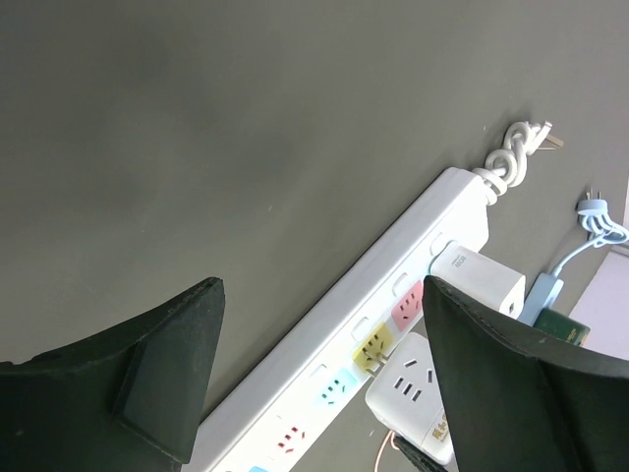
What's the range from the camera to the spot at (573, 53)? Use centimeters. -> 36.3 cm.
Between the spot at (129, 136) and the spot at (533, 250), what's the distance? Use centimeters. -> 51.6 cm.
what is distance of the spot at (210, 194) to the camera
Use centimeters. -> 18.2 cm.
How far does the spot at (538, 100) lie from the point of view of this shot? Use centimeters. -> 35.6 cm.
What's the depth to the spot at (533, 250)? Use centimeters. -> 51.3 cm.
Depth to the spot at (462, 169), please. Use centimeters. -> 29.1 cm.
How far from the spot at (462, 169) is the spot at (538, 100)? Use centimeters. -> 13.9 cm.
